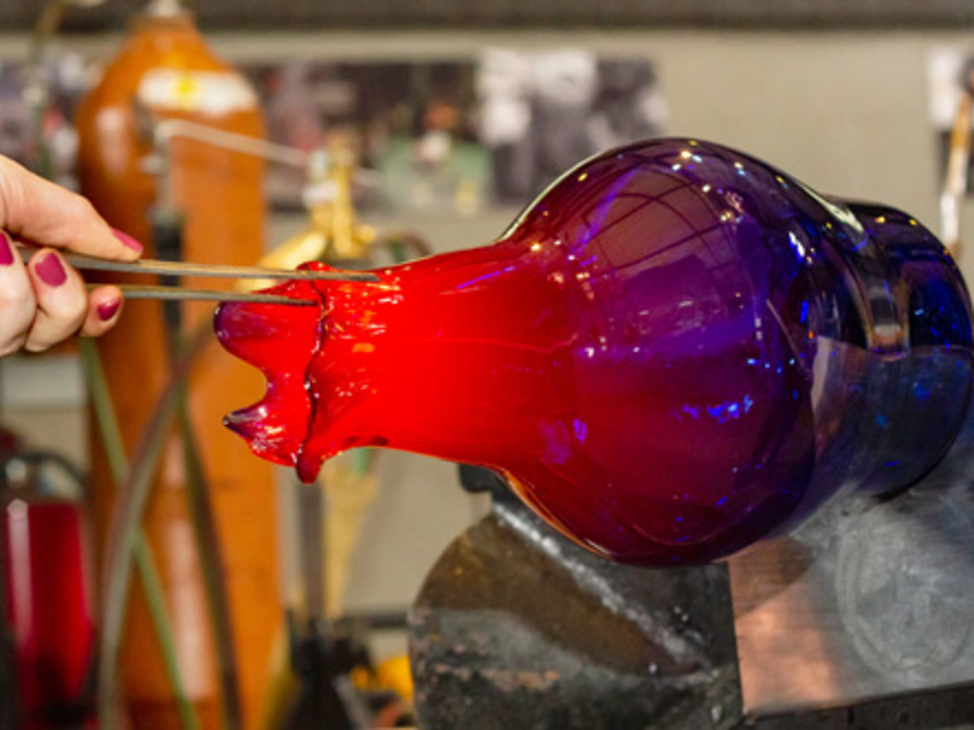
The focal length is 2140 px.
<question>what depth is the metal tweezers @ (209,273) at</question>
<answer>0.973 m</answer>
